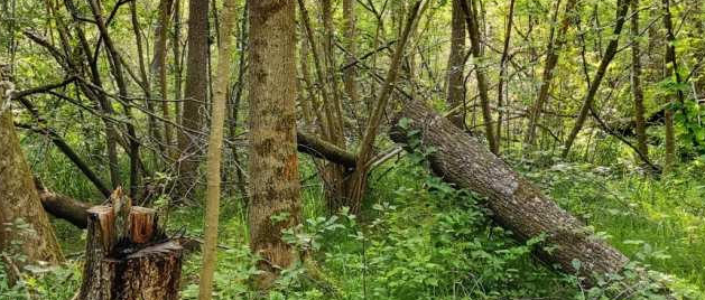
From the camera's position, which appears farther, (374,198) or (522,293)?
(374,198)

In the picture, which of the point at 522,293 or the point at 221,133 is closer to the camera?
the point at 221,133

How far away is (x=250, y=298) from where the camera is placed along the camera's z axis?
360cm

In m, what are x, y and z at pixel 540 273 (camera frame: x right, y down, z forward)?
(1.30, 0.86, 4.02)

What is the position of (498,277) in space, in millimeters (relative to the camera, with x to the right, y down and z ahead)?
(929, 814, 3712)

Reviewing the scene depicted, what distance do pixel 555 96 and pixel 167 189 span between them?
177 inches

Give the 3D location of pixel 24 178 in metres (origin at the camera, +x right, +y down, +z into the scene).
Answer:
(-2.43, 0.21, 4.29)

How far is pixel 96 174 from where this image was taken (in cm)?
649

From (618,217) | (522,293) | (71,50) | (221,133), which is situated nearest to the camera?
(221,133)

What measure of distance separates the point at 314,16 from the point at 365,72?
1863 mm

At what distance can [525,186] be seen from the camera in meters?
4.25

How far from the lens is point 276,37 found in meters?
3.92

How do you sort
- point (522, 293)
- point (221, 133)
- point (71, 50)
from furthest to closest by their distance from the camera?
point (71, 50), point (522, 293), point (221, 133)

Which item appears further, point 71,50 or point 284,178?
point 71,50

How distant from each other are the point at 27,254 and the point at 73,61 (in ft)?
8.60

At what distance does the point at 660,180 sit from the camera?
637 centimetres

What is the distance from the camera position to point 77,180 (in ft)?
21.2

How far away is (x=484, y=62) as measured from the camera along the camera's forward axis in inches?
210

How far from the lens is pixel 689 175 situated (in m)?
5.71

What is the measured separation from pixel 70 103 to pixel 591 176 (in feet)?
16.5

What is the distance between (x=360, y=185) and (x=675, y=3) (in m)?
3.33

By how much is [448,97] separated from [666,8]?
241 cm

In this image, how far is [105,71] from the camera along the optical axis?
7.51 meters
